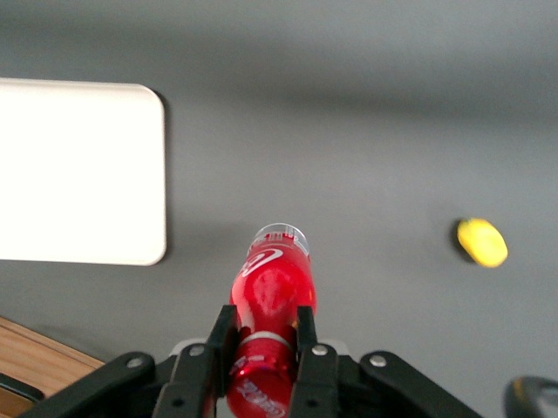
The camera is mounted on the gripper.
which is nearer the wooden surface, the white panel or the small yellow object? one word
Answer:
Panel
What's the straight distance from the bottle at (271, 296) over to the surface at (366, 57)? Roughly is fine.
Answer:
roughly 0.44 m
How far off is the bottle at (271, 296) from whoever took this picture? Roughly is fine.
Answer:
roughly 0.16 m
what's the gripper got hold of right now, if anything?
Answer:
It has a red bottle with white lettering between its fingers.
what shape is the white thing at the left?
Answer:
It's a flat rectangle with rounded corners.
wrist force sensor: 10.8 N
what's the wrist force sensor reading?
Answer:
10.8 N
Tell me the distance from the viewpoint to the surface at (506, 284). Roughly is fine.
Answer:
roughly 0.55 m
